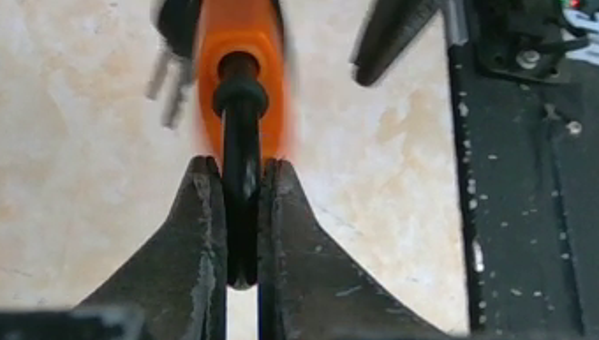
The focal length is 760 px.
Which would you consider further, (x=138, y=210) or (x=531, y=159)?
(x=531, y=159)

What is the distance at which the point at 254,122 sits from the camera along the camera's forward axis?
0.143 metres

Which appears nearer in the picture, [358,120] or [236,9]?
[236,9]

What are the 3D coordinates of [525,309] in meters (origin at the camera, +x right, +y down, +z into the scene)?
(0.124, 0.076, 0.442)

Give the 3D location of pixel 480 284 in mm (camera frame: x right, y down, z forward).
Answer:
(99, 62, 438)

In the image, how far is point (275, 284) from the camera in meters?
0.092

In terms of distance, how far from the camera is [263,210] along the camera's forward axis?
12.0cm

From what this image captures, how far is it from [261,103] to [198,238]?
47 mm

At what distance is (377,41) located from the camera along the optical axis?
0.597ft

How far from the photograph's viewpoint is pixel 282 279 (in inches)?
3.64

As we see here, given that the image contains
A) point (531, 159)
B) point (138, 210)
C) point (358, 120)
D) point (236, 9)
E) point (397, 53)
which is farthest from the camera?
point (531, 159)

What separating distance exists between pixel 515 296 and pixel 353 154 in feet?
0.390

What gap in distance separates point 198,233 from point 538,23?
45.8 cm

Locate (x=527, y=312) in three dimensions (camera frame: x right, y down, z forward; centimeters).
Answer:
(12.5, 7.7, 44.1)

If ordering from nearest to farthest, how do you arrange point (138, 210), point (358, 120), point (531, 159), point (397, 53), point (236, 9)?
point (236, 9) < point (397, 53) < point (138, 210) < point (358, 120) < point (531, 159)

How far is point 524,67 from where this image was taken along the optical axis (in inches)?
19.88

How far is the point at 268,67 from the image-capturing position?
0.154m

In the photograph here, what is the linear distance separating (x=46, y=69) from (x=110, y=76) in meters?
0.034

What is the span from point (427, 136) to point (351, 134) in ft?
0.164

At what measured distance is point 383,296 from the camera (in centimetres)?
8.9

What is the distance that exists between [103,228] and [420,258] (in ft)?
0.570

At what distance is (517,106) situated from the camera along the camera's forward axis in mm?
498
